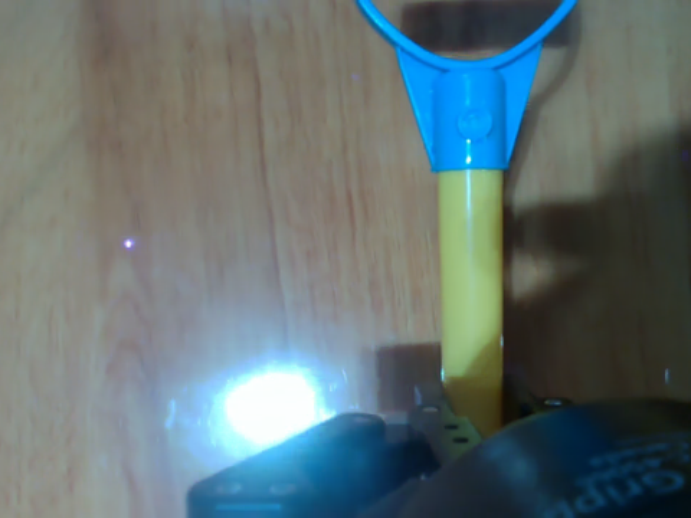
1. What's the camera's distance to the surface at (360, 359) (centimeters)?
28.8
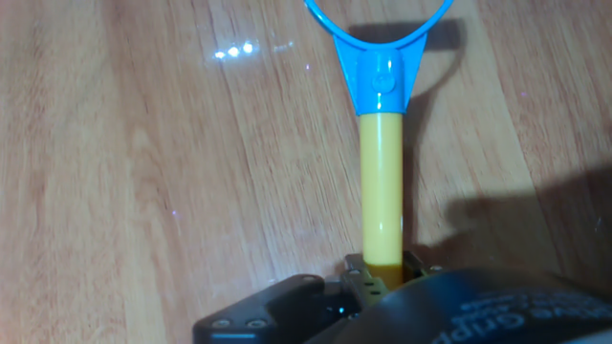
2. What's the camera's distance to the surface at (29, 158) (centimeters)?
31.7
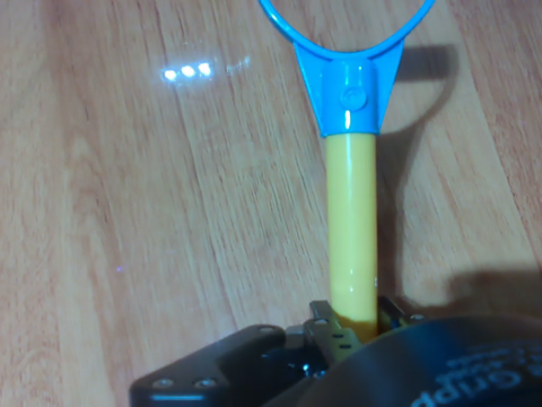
3. What's the camera's distance to the surface at (486, 175) (centimeters)?
29.6
